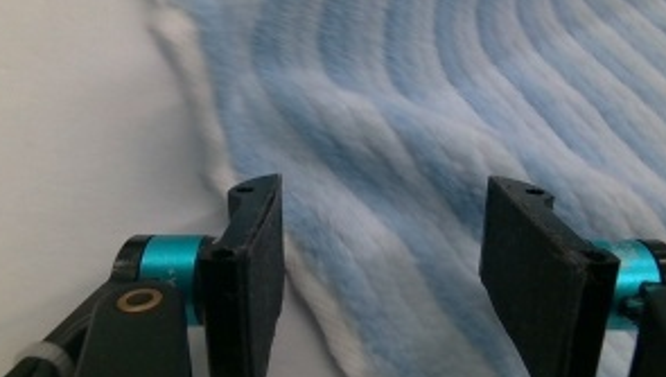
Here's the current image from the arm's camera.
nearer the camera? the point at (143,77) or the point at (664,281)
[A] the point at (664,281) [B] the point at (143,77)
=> [A]
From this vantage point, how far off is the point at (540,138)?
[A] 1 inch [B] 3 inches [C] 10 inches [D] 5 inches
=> [D]
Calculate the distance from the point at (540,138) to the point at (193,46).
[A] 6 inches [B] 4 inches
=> [B]
